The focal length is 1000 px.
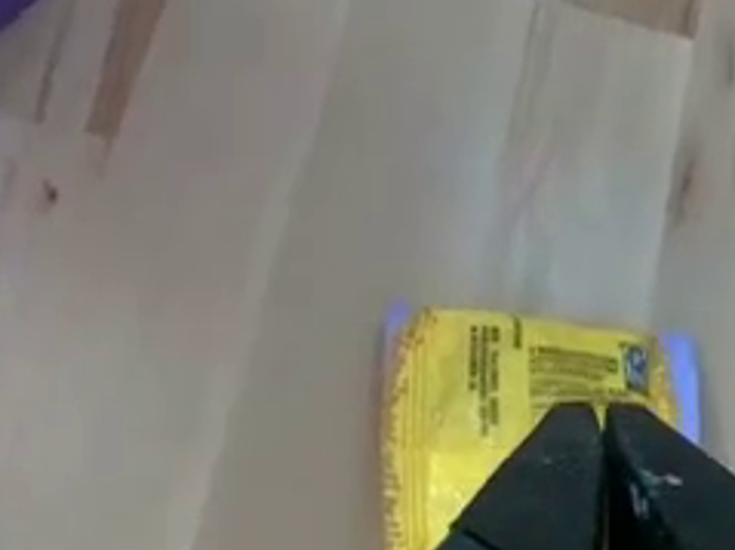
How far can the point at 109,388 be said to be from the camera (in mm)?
232

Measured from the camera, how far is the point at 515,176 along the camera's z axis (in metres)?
0.247

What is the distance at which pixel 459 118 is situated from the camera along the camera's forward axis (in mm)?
251

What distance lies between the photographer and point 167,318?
0.236 metres

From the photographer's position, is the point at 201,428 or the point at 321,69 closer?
the point at 201,428

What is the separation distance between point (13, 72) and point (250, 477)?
4.42 inches

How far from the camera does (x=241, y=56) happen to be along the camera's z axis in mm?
254

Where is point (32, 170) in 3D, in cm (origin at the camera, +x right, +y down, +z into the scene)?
(-7.6, -2.4, 24.5)

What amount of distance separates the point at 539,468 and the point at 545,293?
0.522 ft

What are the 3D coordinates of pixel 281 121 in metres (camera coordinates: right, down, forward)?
(-0.020, -0.038, 0.250)

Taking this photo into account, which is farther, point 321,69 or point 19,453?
point 321,69

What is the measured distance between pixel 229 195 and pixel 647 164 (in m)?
0.104

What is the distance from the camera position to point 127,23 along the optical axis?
255mm

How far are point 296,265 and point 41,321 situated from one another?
2.26 inches

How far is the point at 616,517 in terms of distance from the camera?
8.4cm

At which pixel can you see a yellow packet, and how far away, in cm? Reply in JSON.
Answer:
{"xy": [484, 425], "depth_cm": 21.4}

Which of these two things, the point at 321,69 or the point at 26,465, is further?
the point at 321,69

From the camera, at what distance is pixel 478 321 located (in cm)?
22.3
